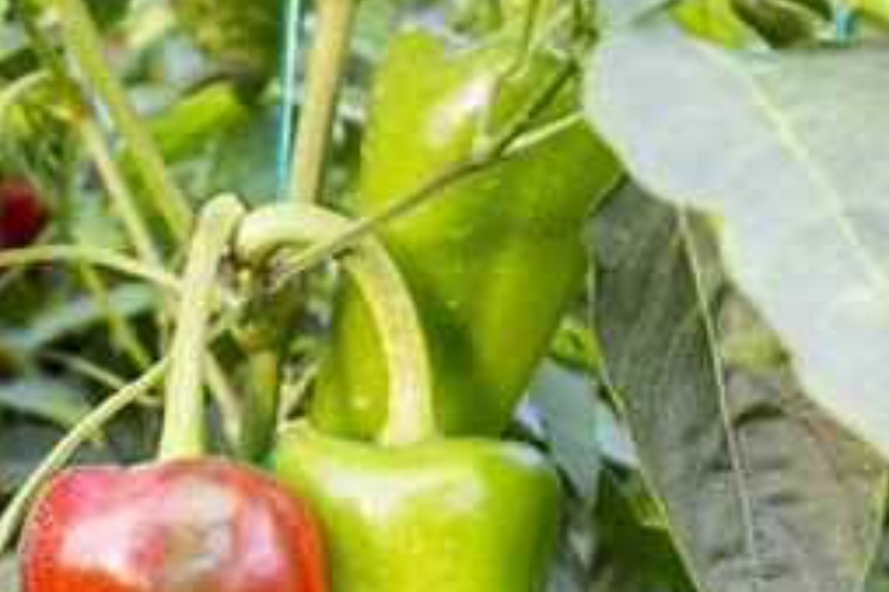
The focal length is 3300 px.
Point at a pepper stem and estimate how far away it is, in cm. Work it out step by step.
Pixel: (194, 327)
Opposite edges: (173, 457), (218, 197)
Apparent size = √((218 − 173)² + (457 − 197)²) = 264 px
Actual size ≈ 4.8 cm
Depth = focal length × actual size / apparent size = 3300 × 4.8 / 264 = 60.0 cm
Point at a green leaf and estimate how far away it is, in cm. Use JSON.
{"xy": [736, 450], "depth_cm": 60.0}
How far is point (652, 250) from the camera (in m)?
0.61
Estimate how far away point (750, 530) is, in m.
0.59
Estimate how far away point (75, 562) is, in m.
0.59
